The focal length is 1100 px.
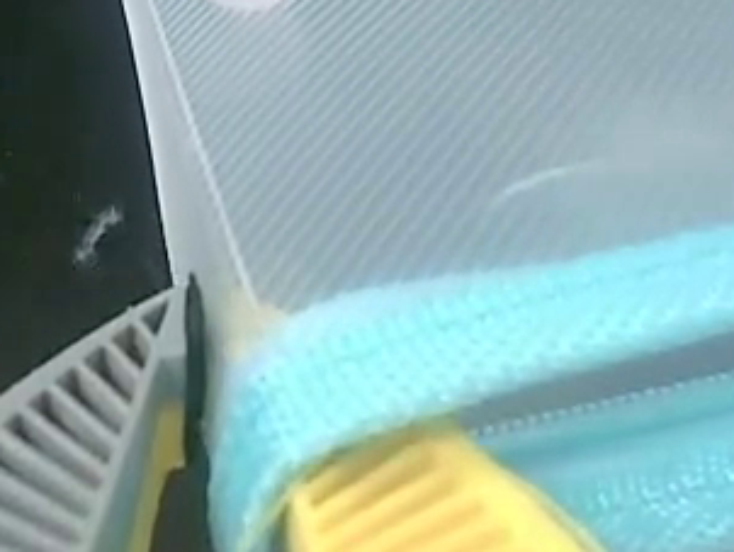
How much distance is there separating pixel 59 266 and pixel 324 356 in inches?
7.15

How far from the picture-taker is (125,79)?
0.893 feet

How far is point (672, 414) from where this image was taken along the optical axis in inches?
5.06

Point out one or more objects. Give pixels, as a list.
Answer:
- pouch (538, 74)

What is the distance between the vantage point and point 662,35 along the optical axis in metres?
0.203

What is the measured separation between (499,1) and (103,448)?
13.6 cm

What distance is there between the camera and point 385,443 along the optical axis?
10.6 cm

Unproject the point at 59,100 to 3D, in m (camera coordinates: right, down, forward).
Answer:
(-0.077, -0.044, 0.271)

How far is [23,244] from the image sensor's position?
0.272m

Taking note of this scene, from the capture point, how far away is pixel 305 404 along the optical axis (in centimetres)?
10.4

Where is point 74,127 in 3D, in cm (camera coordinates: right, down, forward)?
(-7.3, -3.7, 27.2)

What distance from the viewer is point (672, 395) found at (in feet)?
0.424

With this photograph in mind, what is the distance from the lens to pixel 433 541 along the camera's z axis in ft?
0.312
